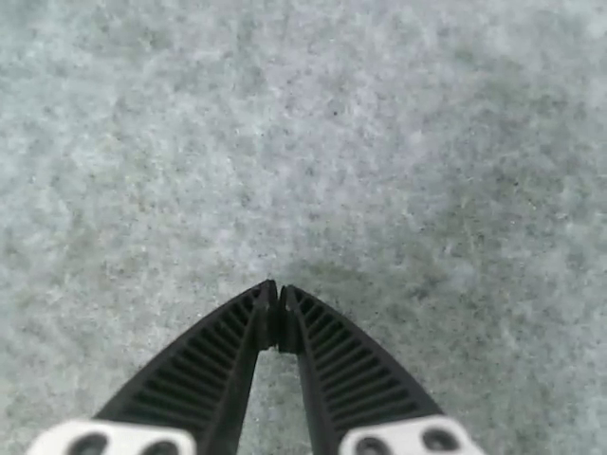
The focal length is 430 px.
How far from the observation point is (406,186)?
0.144 metres

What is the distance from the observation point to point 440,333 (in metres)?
0.140

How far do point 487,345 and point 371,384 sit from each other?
2.82 inches

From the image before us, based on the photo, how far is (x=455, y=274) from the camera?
14.2 cm

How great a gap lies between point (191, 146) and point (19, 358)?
0.083 meters

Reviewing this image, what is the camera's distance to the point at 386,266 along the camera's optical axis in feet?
0.461

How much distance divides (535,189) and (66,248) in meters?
0.154

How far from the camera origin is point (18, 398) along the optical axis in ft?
0.422

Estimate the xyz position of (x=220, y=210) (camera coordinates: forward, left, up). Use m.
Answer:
(0.139, 0.025, 0.004)

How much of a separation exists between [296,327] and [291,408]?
0.126ft

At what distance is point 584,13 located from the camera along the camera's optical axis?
154mm

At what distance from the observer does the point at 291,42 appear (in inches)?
5.75

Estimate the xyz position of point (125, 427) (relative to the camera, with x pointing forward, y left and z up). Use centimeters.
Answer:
(7.3, 2.9, -3.5)

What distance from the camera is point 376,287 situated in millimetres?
140

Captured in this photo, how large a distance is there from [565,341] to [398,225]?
0.222 ft

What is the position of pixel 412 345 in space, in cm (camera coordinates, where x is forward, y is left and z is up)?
(13.9, -3.7, -4.0)

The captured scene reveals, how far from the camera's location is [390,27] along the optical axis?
0.488 ft

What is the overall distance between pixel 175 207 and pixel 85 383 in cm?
5.9
